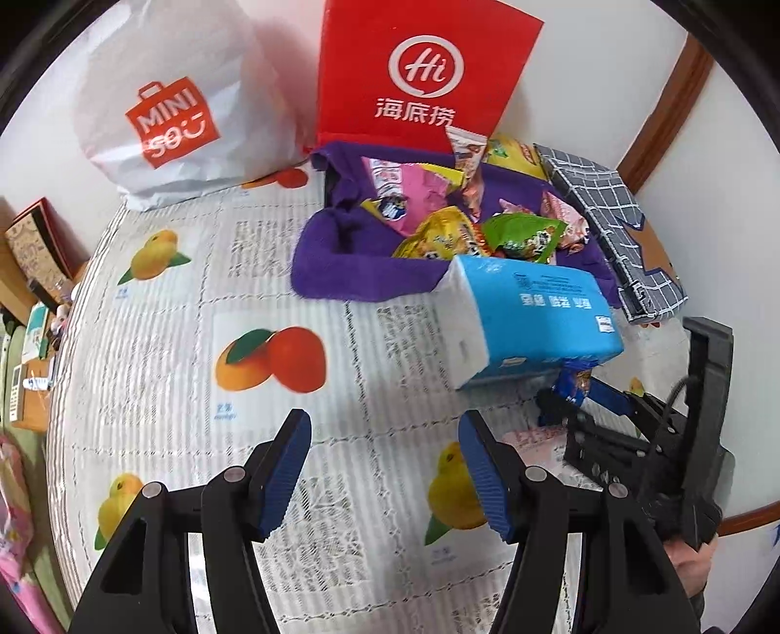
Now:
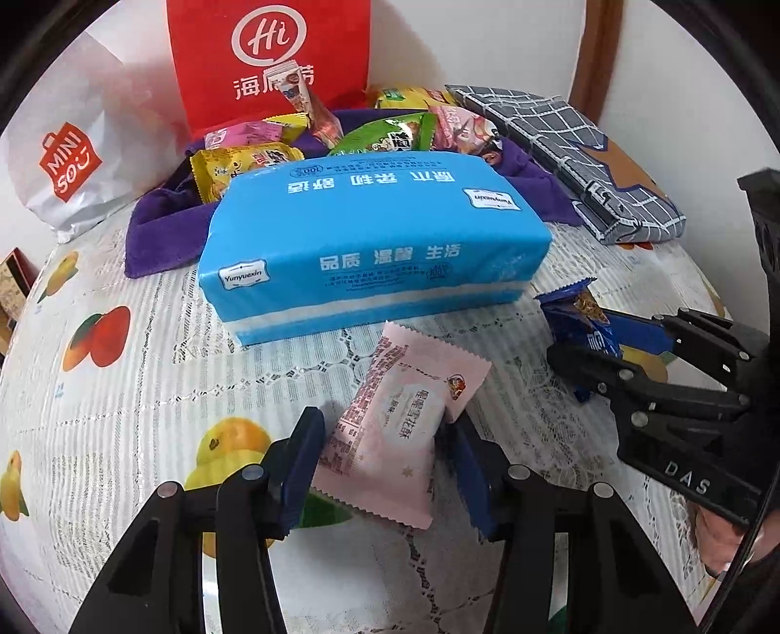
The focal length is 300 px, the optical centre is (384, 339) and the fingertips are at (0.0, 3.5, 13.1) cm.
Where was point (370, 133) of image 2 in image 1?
[524, 226]
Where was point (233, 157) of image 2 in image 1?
[446, 227]
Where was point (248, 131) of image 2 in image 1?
[428, 184]
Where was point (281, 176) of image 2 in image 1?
[509, 279]
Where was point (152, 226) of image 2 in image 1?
[352, 261]
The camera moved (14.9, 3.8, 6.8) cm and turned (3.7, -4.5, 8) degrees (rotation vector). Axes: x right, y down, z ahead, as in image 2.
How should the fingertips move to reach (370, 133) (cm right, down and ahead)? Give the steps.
Same point in image 1: (524, 226)
Lens distortion: too large to triangulate
Estimated depth ≈ 17.7 cm
Right of the camera ≈ -1.0 cm
Down from the camera ≈ -14.6 cm
From the fingertips = (right, down, depth) - fingertips = (-1.0, -14.6, 17.7) - (0.0, 3.5, 13.1) = (-1.0, -18.1, 4.6) cm
Between the fingers? no
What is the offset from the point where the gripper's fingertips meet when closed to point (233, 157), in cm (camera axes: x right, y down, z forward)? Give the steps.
Same point in image 1: (446, 227)
Lens distortion: too large to triangulate
Estimated depth ≈ 14.7 cm
Right of the camera ≈ -9.6 cm
Down from the camera ≈ -11.5 cm
From the fingertips = (right, down, depth) - fingertips = (-9.6, -11.5, 14.7) - (0.0, 3.5, 13.1) = (-9.6, -15.0, 1.6) cm
Between the fingers? no
